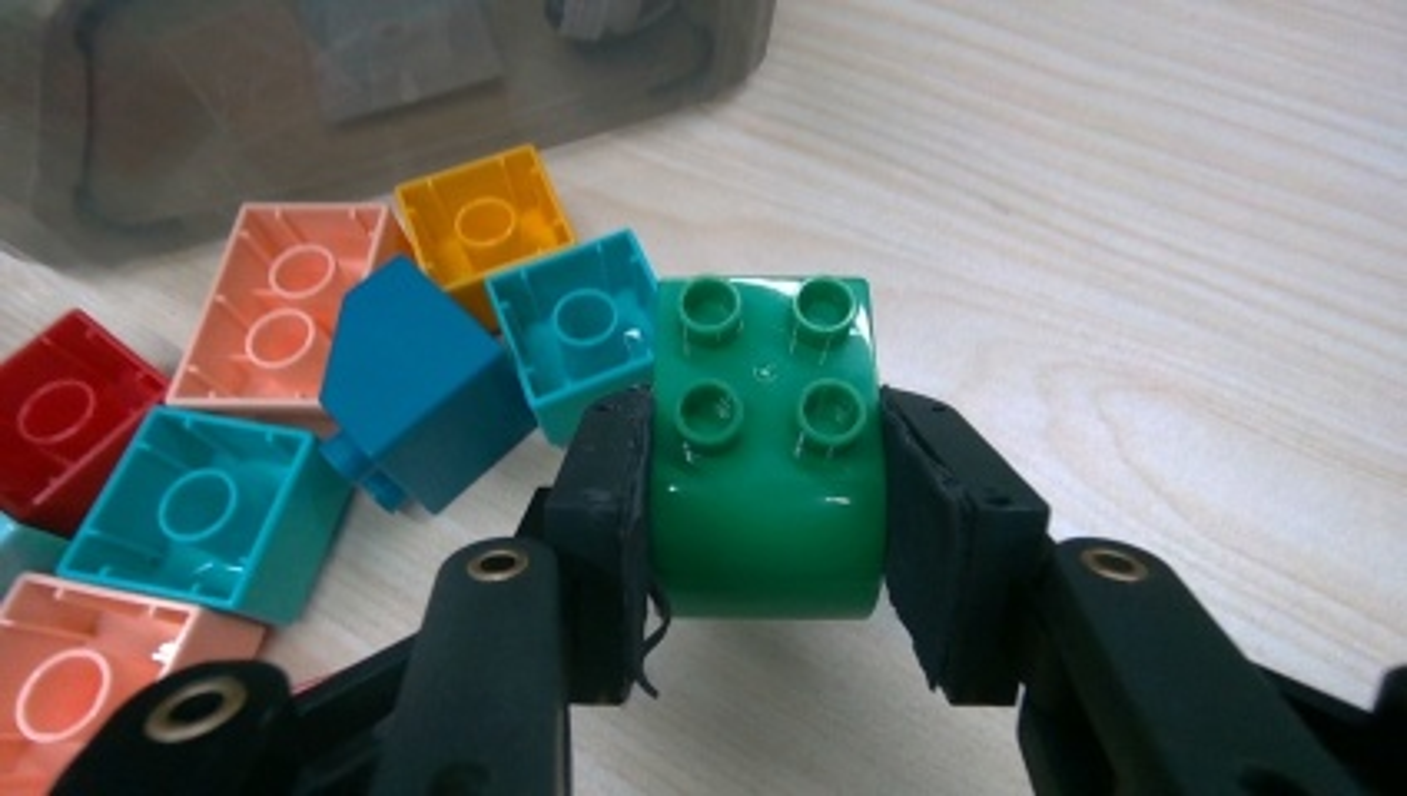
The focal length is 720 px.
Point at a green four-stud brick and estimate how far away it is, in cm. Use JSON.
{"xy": [764, 532], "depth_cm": 8.8}
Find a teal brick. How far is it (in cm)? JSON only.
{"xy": [582, 326], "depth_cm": 14.7}
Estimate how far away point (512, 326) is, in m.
0.14
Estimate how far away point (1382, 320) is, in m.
0.17
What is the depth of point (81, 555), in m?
0.12
